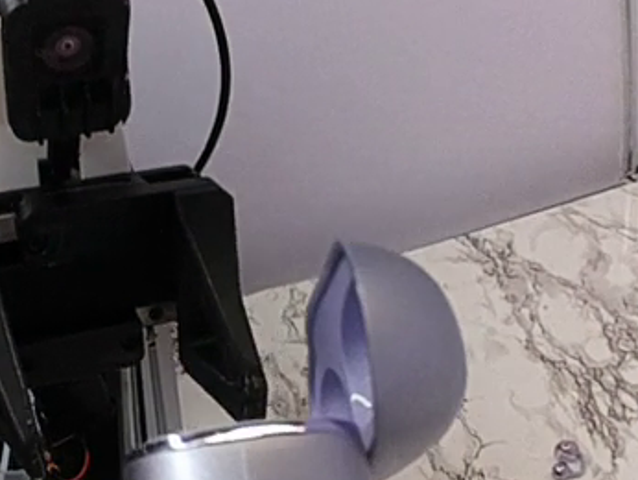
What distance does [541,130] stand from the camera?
31.91 inches

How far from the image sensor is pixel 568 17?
758 mm

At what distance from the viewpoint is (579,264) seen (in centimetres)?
63.2

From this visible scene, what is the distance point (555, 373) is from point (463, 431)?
100mm

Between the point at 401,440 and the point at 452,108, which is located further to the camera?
the point at 452,108

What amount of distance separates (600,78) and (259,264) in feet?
1.738

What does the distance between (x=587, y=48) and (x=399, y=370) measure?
2.742 ft

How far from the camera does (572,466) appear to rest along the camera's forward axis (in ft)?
1.348

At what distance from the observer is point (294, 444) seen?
0.195 ft

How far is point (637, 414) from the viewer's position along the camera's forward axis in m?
0.441

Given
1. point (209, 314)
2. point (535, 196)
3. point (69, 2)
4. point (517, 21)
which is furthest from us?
point (535, 196)

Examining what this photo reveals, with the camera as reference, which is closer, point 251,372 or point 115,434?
point 251,372

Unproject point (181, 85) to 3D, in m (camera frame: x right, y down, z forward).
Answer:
(-0.144, -0.164, 0.652)

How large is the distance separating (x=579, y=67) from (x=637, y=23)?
11.0 centimetres

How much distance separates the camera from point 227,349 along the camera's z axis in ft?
0.584

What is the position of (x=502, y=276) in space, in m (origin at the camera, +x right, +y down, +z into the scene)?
(0.191, 0.037, 0.643)

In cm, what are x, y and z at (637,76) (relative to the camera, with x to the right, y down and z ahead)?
(45.2, -22.4, 80.3)

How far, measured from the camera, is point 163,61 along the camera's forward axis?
2.088ft

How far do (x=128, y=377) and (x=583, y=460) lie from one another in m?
0.409

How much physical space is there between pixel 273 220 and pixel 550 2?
448 mm

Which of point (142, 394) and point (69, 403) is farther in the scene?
point (142, 394)

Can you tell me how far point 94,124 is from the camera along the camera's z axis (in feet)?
0.597

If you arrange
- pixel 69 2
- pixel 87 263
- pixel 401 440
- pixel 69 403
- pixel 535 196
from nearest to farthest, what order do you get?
pixel 401 440
pixel 69 2
pixel 87 263
pixel 69 403
pixel 535 196
